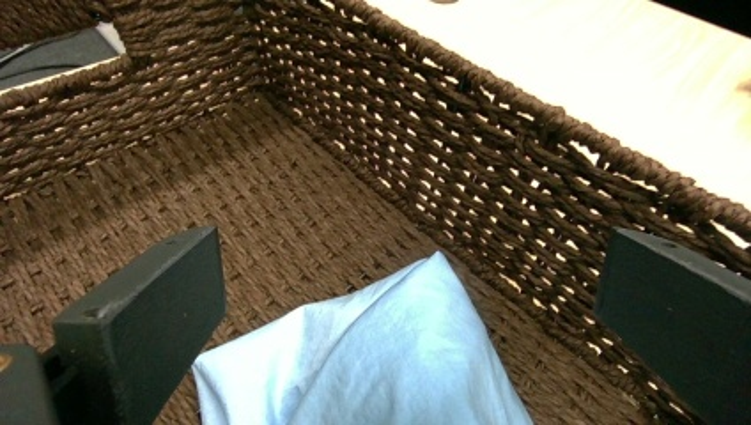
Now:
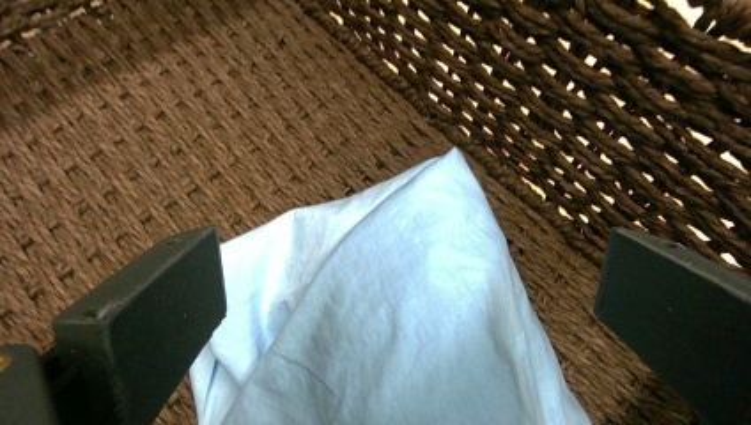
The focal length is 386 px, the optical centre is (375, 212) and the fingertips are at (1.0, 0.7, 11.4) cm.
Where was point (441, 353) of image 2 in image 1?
[430, 422]
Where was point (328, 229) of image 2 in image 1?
[334, 321]
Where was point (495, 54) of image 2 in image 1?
[465, 177]
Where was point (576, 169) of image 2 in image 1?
[540, 265]
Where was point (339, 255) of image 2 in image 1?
[344, 343]
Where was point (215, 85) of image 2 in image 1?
[238, 200]
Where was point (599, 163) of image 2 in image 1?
[556, 261]
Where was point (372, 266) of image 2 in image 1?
[372, 351]
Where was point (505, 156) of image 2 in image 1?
[483, 256]
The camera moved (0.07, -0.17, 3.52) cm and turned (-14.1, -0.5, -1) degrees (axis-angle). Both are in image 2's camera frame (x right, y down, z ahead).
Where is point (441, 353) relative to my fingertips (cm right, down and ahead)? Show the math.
In image 1: (430, 422)
Lens distortion: small
Without the rotation = (430, 422) rotated by (14.1, 0.5, 1) degrees = (426, 312)
Disparity in y = 312 - 353 = -41 px
Pixels from centre = 312 - 212 = 100 px
Depth = (focal length × move down - pixels from centre × move ahead) / disparity = (386 × (-0.17) - 100 × 3.52) / (-41) = (-65.62 - 352) / (-41) = -417.62 / (-41) = 10.2 cm
Right of the camera = (x - centre x) × depth / focal length = (441 - 375) × 10.2 / 386 = 1.7 cm
Down from the camera = (y - centre y) × depth / focal length = (353 - 212) × 10.2 / 386 = 3.7 cm
From the fingertips = (right, down, depth) - fingertips = (1.7, 3.7, 10.2) - (1.0, 0.7, 11.4) = (0.7, 3.0, -1.2) cm
Between the fingers? no
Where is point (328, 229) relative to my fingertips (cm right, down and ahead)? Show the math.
In image 1: (334, 321)
Lens distortion: small
Without the rotation = (334, 321) rotated by (14.1, 0.5, 1) degrees = (338, 223)
Disparity in x = 338 - 328 = 10 px
Pixels from centre = 338 - 375 = -37 px
Depth = (focal length × move right - pixels from centre × move ahead) / disparity = (386 × 0.07 - (-37) × 3.52) / 10 = (27.02 - (-130.24)) / 10 = 157.26 / 10 = 15.7 cm
Right of the camera = (x - centre x) × depth / focal length = (328 - 375) × 15.7 / 386 = -1.9 cm
Down from the camera = (y - centre y) × depth / focal length = (229 - 212) × 15.7 / 386 = 0.7 cm
From the fingertips = (right, down, depth) - fingertips = (-1.9, 0.7, 15.7) - (1.0, 0.7, 11.4) = (-2.9, 0.0, 4.3) cm
Between the fingers? no
